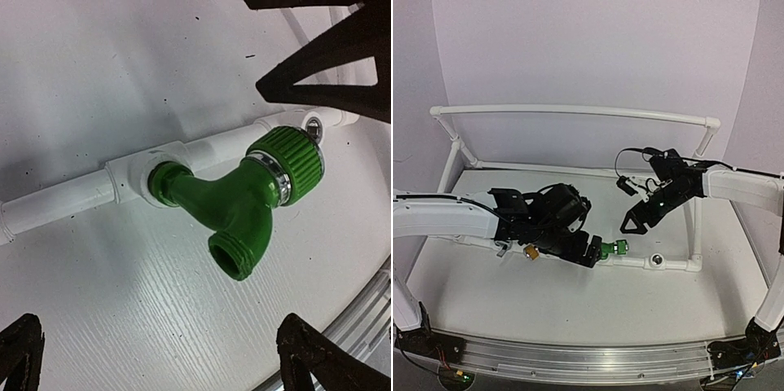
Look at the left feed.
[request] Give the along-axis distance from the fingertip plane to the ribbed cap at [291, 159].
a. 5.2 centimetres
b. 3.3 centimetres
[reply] a.
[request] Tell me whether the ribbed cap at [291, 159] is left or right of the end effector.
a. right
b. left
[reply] a.
